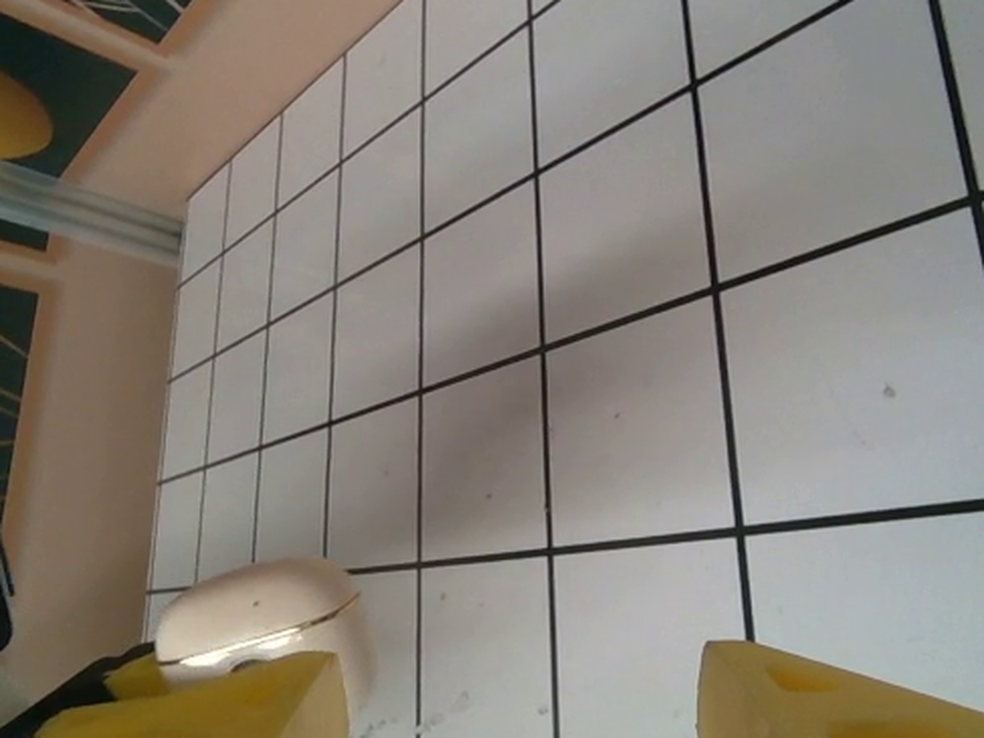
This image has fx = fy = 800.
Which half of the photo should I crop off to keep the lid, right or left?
right
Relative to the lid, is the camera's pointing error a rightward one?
yes
